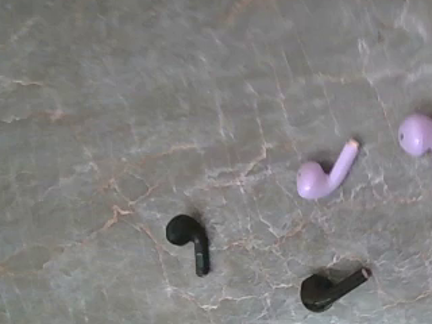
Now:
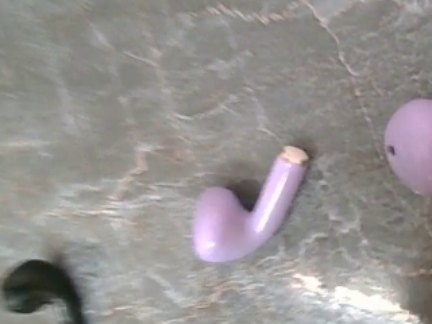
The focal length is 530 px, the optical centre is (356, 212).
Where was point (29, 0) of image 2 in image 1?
[209, 68]
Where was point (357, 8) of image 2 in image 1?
[386, 76]
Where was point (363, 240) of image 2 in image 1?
[385, 186]
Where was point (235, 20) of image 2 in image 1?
[327, 81]
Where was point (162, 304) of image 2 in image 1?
[264, 237]
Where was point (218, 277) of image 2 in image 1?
[302, 215]
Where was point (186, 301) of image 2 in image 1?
[281, 232]
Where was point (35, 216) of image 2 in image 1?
[186, 190]
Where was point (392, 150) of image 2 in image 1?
[401, 136]
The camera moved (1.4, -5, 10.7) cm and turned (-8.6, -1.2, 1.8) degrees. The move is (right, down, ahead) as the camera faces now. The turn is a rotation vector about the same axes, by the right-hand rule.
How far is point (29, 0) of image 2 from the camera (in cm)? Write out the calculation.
Match in image 1: (209, 68)
Lens distortion: too large to triangulate
Depth by eye ≈ 12.9 cm
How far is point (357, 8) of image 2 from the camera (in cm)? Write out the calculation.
Match in image 1: (386, 76)
Lens distortion: small
With the camera's turn undone = (386, 76) rotated by (8.6, 1.2, -1.8) degrees = (393, -14)
Disparity in x = 393 - 357 = 36 px
Pixels from centre = 393 - 356 = 37 px
Depth = (focal length * move right - pixels from centre * move ahead) / disparity = (530 * 1.4 - 37 * 10.7) / 36 = (742 - 395.9) / 36 = 346.1 / 36 = 9.6 cm
